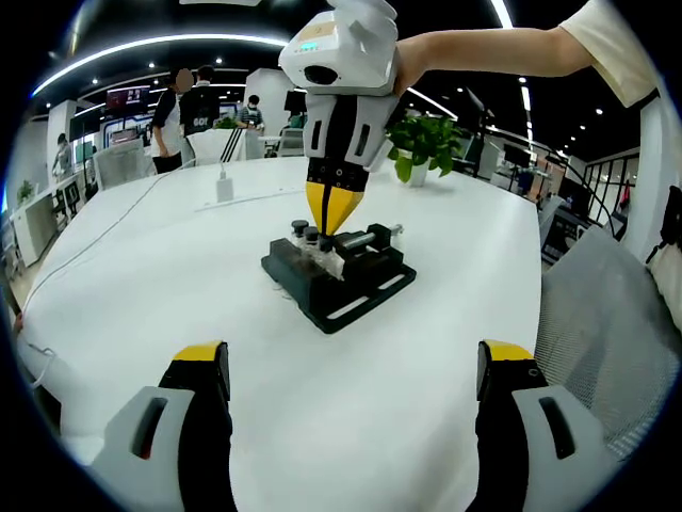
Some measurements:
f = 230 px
**Say the depth of the vise at (x=341, y=282).
[A] 103mm
[B] 49mm
[C] 218mm
[D] 23mm**
C

**Let me check the distance from the vise at (x=341, y=282) to the vials at (x=306, y=228).
[A] 63mm
[B] 34mm**
A

**Any idea how far the surface at (x=366, y=105) is from the surface at (x=329, y=123)?
[A] 17mm
[B] 34mm
[C] 137mm
[D] 68mm**
B

**Tell me if the surface at (x=367, y=191) is farther away than the surface at (x=506, y=335).
[A] Yes
[B] No**
A

**Between the surface at (x=367, y=136) and the vials at (x=306, y=228), which is further from where the shot was taken?
[A] the vials at (x=306, y=228)
[B] the surface at (x=367, y=136)**
A

